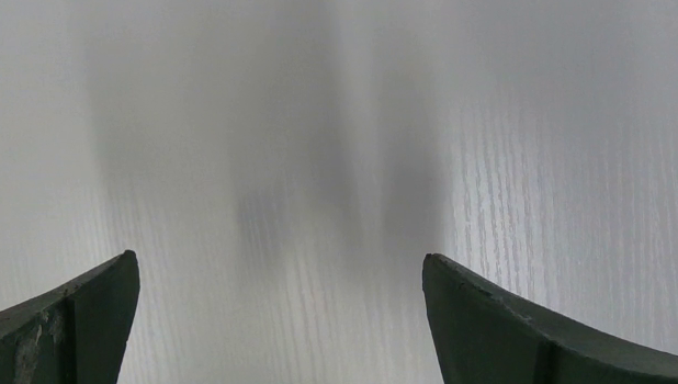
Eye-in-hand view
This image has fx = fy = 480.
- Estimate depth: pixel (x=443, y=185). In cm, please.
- 20.3 cm
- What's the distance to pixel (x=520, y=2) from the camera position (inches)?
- 7.6 in
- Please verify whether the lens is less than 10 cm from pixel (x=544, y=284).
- No
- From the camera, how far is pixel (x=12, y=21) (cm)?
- 21.4 cm
